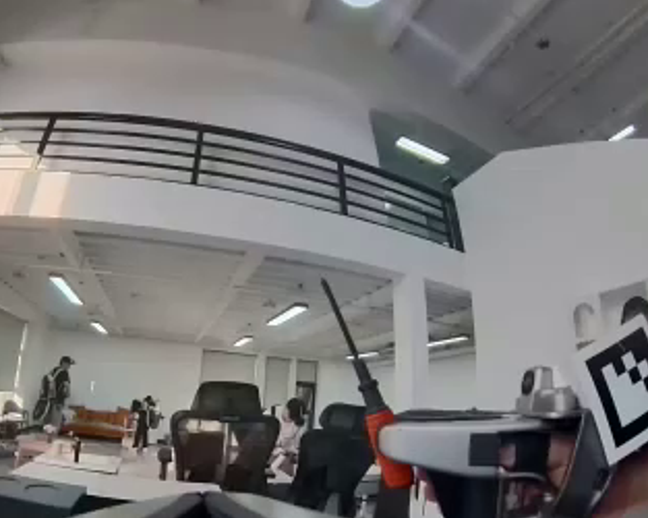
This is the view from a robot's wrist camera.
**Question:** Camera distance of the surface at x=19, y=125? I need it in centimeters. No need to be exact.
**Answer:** approx. 223 cm

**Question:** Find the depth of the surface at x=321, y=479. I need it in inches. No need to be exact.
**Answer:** approx. 57 in

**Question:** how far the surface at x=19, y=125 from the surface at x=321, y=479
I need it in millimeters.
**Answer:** approx. 4154 mm

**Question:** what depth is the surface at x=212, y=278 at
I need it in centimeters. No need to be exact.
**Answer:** approx. 393 cm

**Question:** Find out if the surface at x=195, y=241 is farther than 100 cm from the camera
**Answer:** yep

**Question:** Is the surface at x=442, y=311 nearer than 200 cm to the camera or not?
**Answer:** nope

